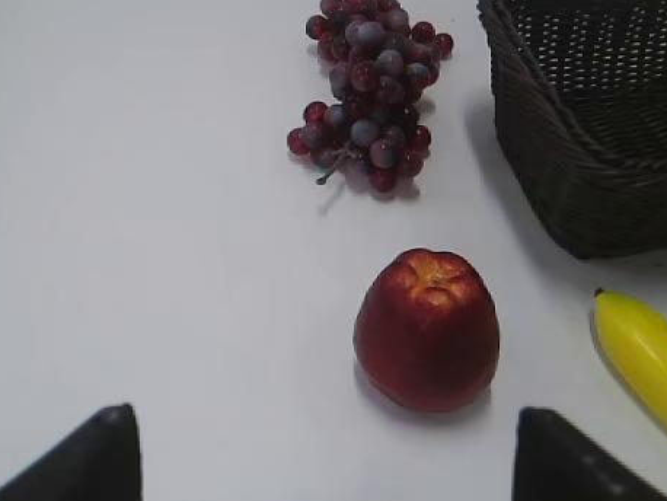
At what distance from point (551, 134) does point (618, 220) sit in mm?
63

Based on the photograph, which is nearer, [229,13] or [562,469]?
[562,469]

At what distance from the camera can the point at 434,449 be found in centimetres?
37.2

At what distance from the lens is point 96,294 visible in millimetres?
411

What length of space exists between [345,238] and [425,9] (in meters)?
0.295

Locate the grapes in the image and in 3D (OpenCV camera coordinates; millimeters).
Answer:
(372, 86), at (25, -107, 470)

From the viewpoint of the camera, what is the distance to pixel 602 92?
21.77 inches

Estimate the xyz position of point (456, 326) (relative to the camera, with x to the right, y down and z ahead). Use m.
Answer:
(0.058, 0.036, 0.336)

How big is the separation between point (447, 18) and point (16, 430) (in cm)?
49.5

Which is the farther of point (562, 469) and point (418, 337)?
point (418, 337)

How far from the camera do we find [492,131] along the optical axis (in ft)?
1.806

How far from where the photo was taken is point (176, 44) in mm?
580

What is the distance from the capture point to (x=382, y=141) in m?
0.469

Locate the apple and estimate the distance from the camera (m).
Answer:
(427, 331), 0.334 m

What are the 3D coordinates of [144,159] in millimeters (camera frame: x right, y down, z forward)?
(-129, -62, 489)

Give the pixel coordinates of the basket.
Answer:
(631,102)

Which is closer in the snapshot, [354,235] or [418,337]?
[418,337]

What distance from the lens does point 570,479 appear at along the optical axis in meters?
0.095

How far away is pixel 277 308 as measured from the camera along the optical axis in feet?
1.372

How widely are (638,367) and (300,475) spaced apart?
0.187 meters
